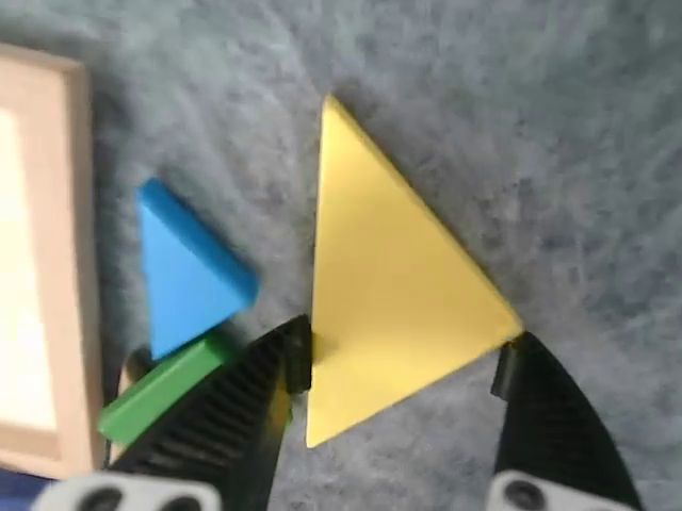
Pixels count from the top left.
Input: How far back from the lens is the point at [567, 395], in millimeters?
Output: It's 95 mm away.
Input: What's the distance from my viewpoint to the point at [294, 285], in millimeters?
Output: About 118 mm.
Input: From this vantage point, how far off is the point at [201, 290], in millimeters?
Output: 112 mm from the camera.
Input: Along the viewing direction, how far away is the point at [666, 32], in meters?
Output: Depth: 0.087 m.
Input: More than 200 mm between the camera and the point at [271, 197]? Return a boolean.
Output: false
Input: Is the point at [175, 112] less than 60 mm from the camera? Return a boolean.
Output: false
